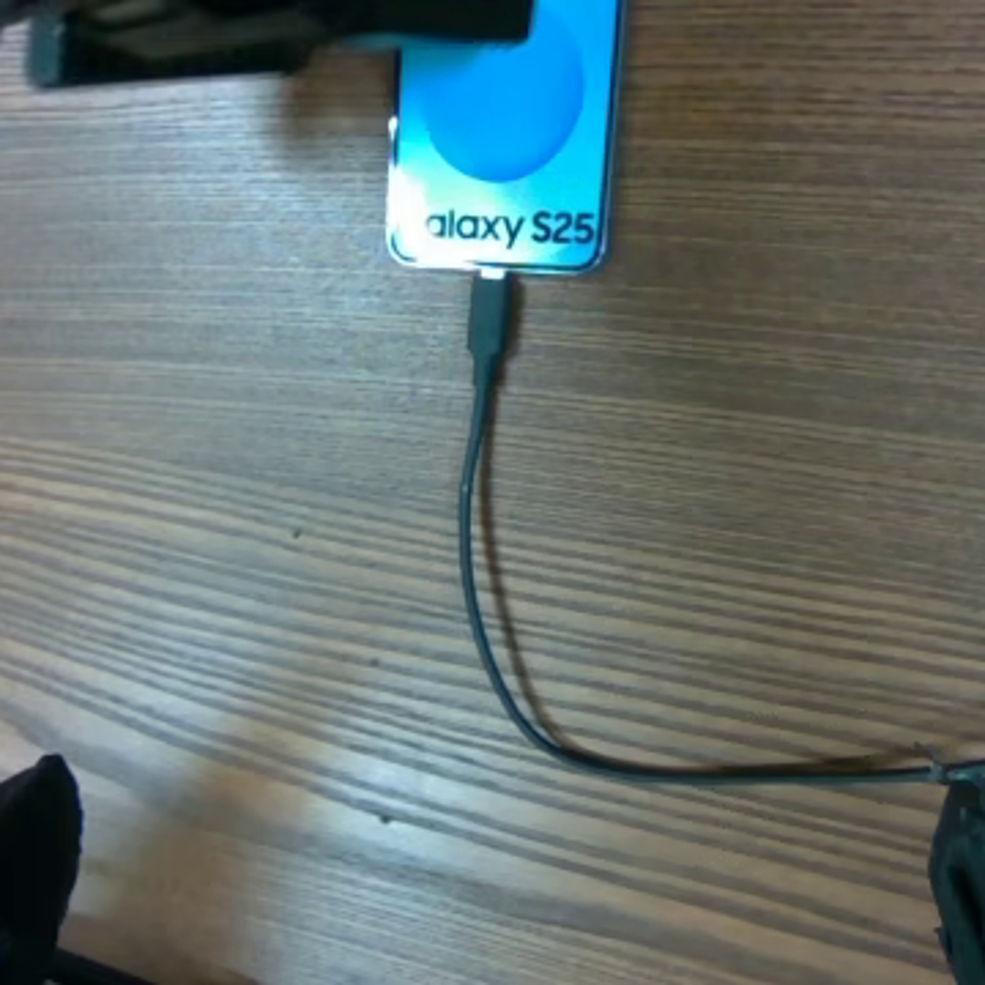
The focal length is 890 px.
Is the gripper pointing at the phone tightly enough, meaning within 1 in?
No.
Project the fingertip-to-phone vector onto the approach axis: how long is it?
8.4 in.
